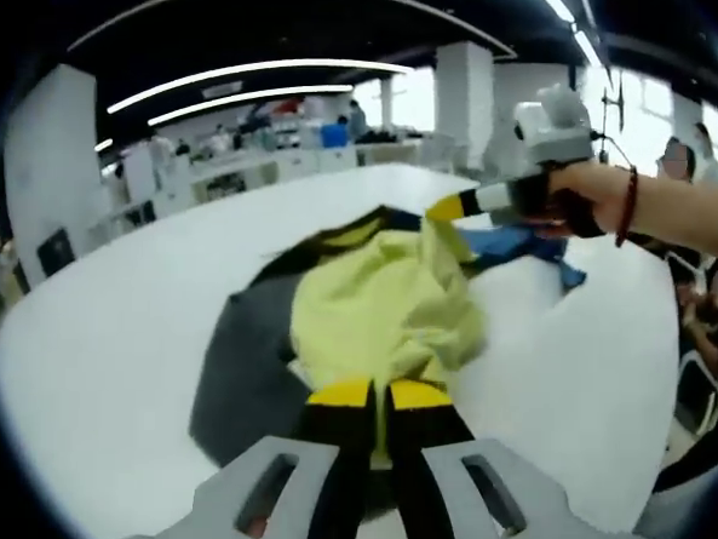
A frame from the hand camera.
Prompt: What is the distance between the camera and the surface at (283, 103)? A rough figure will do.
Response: ~4.96 m

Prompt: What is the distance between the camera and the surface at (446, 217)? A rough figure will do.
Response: ~0.22 m

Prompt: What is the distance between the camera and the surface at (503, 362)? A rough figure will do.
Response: ~0.19 m

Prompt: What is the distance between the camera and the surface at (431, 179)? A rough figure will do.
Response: ~0.81 m

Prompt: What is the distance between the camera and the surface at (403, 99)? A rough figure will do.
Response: ~4.74 m

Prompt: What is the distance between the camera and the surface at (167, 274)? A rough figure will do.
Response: ~0.38 m

